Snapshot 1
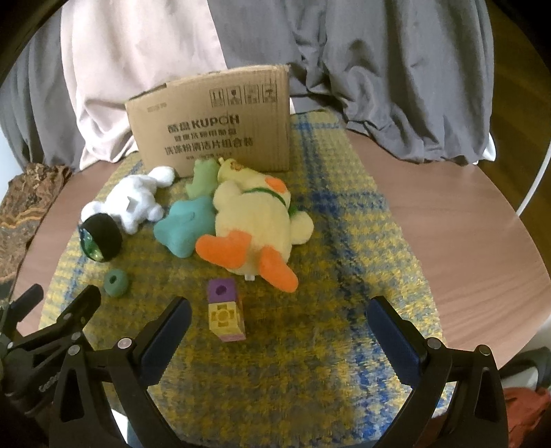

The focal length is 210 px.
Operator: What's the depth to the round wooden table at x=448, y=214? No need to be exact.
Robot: 0.25 m
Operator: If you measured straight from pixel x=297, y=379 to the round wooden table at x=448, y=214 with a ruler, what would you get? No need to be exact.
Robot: 0.31 m
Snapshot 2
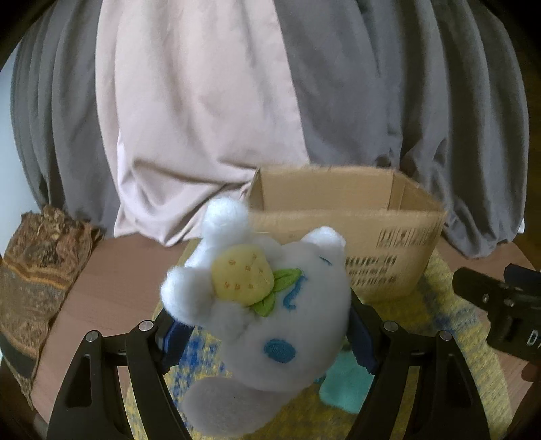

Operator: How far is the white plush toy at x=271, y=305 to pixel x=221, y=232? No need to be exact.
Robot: 0.04 m
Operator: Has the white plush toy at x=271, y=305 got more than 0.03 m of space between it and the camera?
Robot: yes
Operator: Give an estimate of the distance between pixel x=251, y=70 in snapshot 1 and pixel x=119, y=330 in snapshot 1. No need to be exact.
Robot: 0.32 m
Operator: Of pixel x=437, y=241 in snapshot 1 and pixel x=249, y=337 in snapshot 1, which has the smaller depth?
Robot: pixel x=249, y=337 in snapshot 1
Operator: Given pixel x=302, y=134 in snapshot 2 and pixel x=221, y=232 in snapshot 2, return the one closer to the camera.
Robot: pixel x=221, y=232 in snapshot 2
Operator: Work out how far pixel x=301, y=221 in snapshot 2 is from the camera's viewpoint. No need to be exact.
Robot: 0.19 m
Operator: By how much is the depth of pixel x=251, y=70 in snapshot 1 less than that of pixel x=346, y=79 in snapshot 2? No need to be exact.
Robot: 0.11 m
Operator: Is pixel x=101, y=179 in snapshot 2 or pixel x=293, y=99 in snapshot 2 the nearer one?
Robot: pixel x=293, y=99 in snapshot 2
